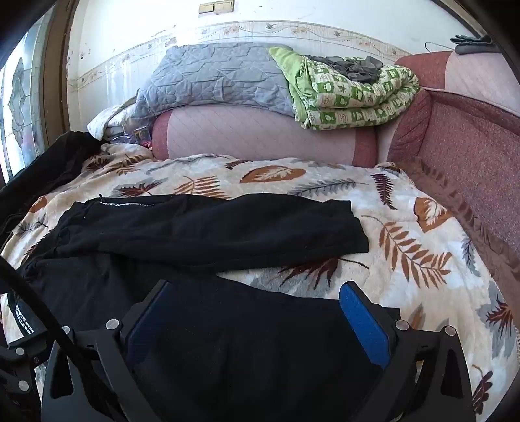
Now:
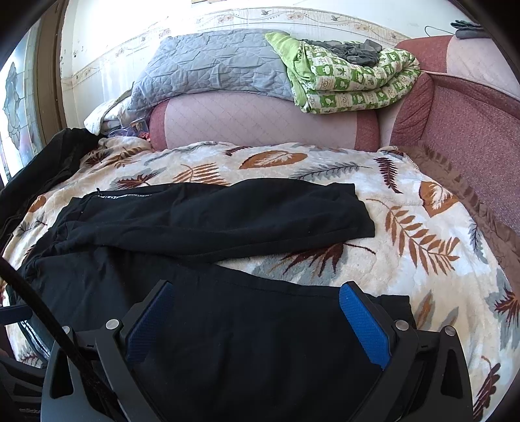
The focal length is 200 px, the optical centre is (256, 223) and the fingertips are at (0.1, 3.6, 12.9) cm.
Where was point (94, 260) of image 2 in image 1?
[96, 265]
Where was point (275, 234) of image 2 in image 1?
[274, 248]
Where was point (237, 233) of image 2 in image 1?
[237, 246]
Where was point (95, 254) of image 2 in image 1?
[98, 260]
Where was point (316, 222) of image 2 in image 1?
[313, 237]
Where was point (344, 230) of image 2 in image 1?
[340, 245]
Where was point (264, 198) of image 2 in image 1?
[264, 212]
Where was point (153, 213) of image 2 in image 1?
[156, 223]
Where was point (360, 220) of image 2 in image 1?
[355, 236]
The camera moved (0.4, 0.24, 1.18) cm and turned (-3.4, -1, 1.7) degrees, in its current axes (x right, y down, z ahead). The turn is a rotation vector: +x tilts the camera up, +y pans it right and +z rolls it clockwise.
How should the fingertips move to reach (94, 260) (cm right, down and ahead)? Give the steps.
Match in image 1: (96, 265)
Lens distortion: too large to triangulate
Depth by eye ~ 17.8 cm
Right of the camera ~ -19.6 cm
Down from the camera ~ 4.5 cm
From the fingertips = (right, down, depth) - fingertips = (-19.6, 4.5, 17.8) - (0.1, 3.6, 12.9) = (-19.7, 0.9, 4.9) cm
Would the fingertips close on that exact spot? no
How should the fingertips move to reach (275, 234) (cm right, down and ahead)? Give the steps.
Match in image 1: (274, 248)
Lens distortion: small
Corrected for the turn = (274, 248) rotated by (3.4, 1, -1.7) degrees = (278, 235)
Disparity in x = 278 - 275 = 3 px, too small to triangulate
Depth by eye ~ 20.7 cm
Right of the camera = (x - centre x) * depth / focal length = (275 - 256) * 20.7 / 200 = 2.0 cm
Down from the camera = (y - centre y) * depth / focal length = (234 - 223) * 20.7 / 200 = 1.1 cm
From the fingertips = (right, down, depth) - fingertips = (2.0, 1.1, 20.7) - (0.1, 3.6, 12.9) = (1.9, -2.5, 7.8) cm
Would the fingertips close on that exact spot? no
